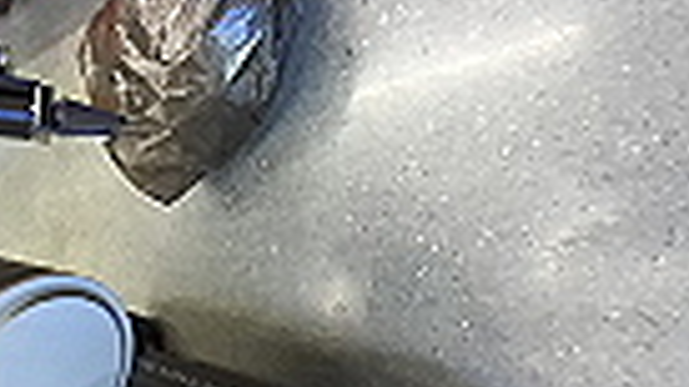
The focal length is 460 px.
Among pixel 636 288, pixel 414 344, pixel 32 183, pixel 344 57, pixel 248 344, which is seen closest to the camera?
pixel 636 288

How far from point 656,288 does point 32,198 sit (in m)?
1.173

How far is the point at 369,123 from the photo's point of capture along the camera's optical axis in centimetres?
56.5

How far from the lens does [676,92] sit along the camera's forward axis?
16.28 inches

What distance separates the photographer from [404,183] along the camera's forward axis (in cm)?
53.9

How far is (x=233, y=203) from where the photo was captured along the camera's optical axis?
0.676 meters

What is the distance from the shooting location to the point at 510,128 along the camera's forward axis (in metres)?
0.483

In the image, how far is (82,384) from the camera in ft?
1.096

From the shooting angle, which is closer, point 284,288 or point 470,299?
point 470,299

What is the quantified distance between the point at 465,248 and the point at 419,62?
21.8 centimetres

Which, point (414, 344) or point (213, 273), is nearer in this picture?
point (414, 344)

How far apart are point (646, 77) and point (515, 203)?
15.6cm

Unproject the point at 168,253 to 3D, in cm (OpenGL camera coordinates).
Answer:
(-29.9, -10.3, -75.3)

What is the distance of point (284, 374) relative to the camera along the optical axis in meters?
0.621

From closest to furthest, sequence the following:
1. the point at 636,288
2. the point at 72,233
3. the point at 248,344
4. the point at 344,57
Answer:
the point at 636,288, the point at 344,57, the point at 248,344, the point at 72,233

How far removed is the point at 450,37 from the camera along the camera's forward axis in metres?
0.518

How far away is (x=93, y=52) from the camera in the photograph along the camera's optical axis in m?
0.589

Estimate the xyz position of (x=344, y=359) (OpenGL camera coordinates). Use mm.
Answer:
(0, -212, -573)

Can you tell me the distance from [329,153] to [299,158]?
0.158 feet

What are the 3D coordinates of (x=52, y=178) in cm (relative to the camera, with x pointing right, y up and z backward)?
(-64.4, 3.4, -96.6)

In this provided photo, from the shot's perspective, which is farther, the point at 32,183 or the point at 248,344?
the point at 32,183

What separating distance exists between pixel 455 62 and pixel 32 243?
3.351ft

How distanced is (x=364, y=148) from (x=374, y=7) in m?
0.172
